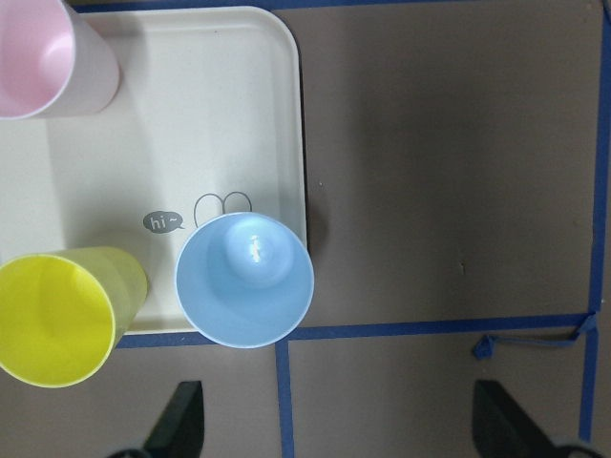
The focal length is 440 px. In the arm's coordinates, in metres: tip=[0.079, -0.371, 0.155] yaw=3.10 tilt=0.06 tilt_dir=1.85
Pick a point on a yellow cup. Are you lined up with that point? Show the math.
Yellow cup: pixel (62, 315)
Where the gripper would land: (321, 275)
Offset right in the image ≈ -0.166 m
Offset up in the image ≈ -0.013 m
Image right, in the arm's axes = (cos(yaw), sin(yaw)) = (cos(3.10), sin(3.10)) = (-0.999, 0.042)
Image up, in the arm's axes = (-sin(yaw), cos(yaw)) = (-0.042, -0.999)
Move = offset right * image right + offset up * image up = -0.166 * (-0.999, 0.042) + (-0.013) * (-0.042, -0.999) = (0.166, 0.006) m
New position = tip + move = (0.079, -0.371) + (0.166, 0.006) = (0.245, -0.365) m
Distance to move = sqrt(0.166^2 + 0.006^2) = 0.166 m
Lined up (within 0.02 m)? 0.166 >= 0.02, so no
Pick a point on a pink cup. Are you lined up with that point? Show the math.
Pink cup: pixel (48, 56)
Where the gripper would land: (321, 275)
Offset right in the image ≈ -0.169 m
Offset up in the image ≈ 0.147 m
Image right, in the arm's axes = (cos(yaw), sin(yaw)) = (cos(3.10), sin(3.10)) = (-0.999, 0.042)
Image up, in the arm's axes = (-sin(yaw), cos(yaw)) = (-0.042, -0.999)
Move = offset right * image right + offset up * image up = -0.169 * (-0.999, 0.042) + 0.147 * (-0.042, -0.999) = (0.163, -0.154) m
New position = tip + move = (0.079, -0.371) + (0.163, -0.154) = (0.242, -0.525) m
Distance to move = sqrt(0.163^2 + (-0.154)^2) = 0.224 m
Lined up (within 0.02 m)? 0.224 >= 0.02, so no
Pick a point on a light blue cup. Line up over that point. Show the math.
Light blue cup: pixel (246, 279)
Where the gripper would land: (321, 275)
Offset right in the image ≈ -0.051 m
Offset up in the image ≈ 0.003 m
Image right, in the arm's axes = (cos(yaw), sin(yaw)) = (cos(3.10), sin(3.10)) = (-0.999, 0.042)
Image up, in the arm's axes = (-sin(yaw), cos(yaw)) = (-0.042, -0.999)
Move = offset right * image right + offset up * image up = -0.051 * (-0.999, 0.042) + 0.003 * (-0.042, -0.999) = (0.051, -0.005) m
New position = tip + move = (0.079, -0.371) + (0.051, -0.005) = (0.130, -0.376) m
Distance to move = sqrt(0.051^2 + (-0.005)^2) = 0.051 m
Already lined up (within 0.02 m)? 0.051 >= 0.02, so no
